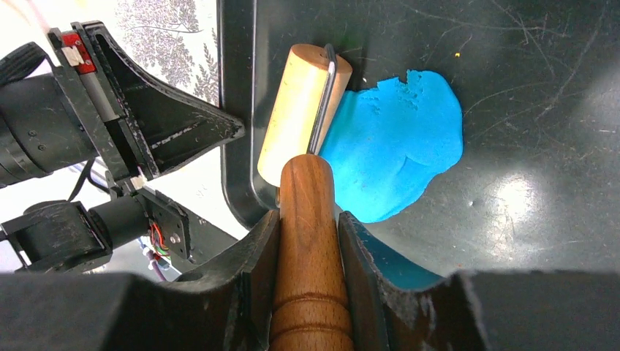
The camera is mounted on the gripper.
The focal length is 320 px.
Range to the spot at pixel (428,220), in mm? 214 mm.
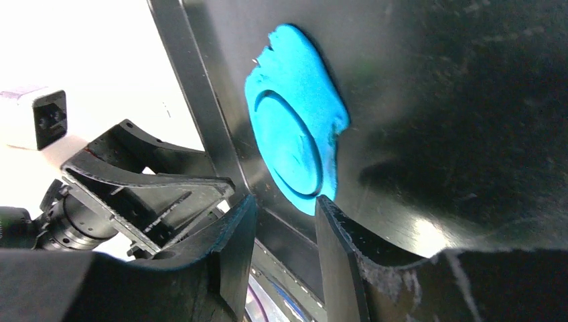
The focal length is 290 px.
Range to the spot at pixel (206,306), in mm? 62 mm.
